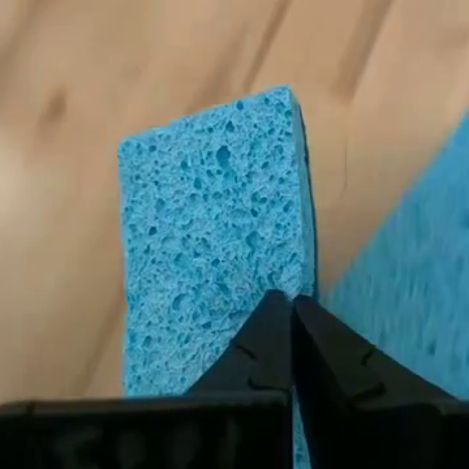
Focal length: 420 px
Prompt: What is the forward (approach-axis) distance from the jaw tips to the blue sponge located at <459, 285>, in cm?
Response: The approach depth from the fingertips to the blue sponge located at <459, 285> is about 3.4 cm.

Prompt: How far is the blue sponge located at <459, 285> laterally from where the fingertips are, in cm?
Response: The left/right gap between the gripper fingers and the blue sponge located at <459, 285> measures 6.0 cm right.

